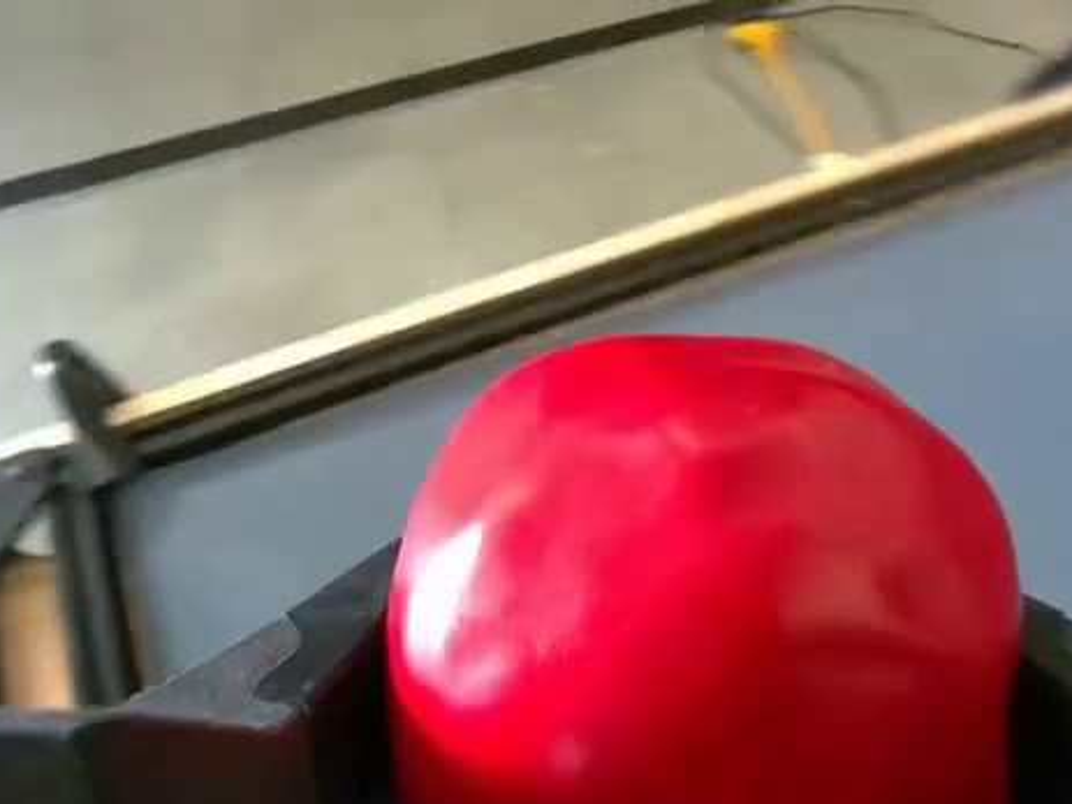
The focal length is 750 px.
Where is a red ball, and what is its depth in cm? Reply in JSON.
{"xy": [705, 603], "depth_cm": 5.8}
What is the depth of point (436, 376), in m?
0.381
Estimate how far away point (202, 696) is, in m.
0.060
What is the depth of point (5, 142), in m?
1.632
